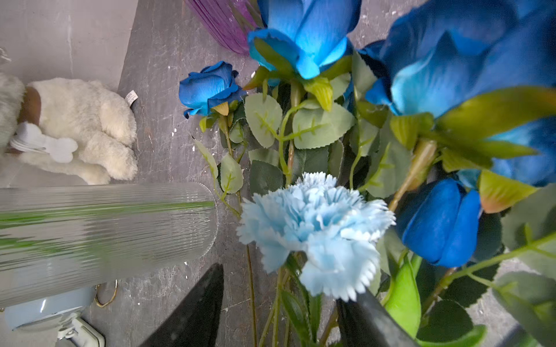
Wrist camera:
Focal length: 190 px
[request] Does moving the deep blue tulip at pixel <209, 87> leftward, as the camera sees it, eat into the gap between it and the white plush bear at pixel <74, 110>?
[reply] Yes.
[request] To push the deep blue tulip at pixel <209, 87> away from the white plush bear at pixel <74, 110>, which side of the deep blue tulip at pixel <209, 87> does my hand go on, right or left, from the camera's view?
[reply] Left.
